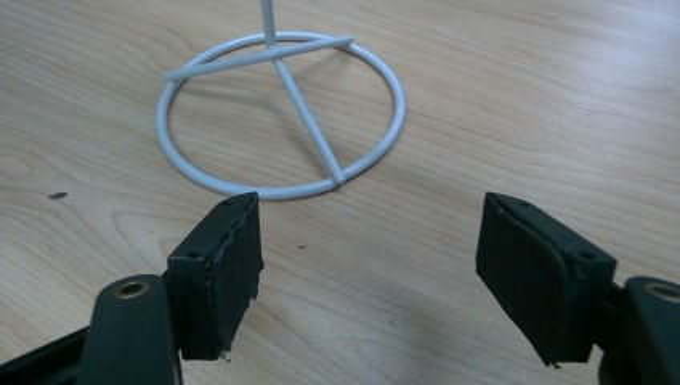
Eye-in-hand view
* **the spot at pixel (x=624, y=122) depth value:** 19.5 centimeters
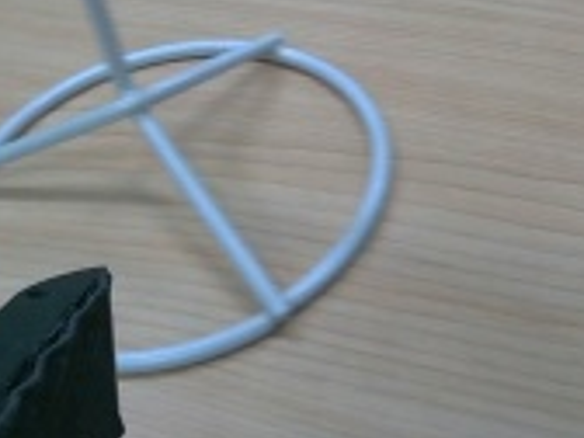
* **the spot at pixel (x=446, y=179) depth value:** 21.7 centimeters
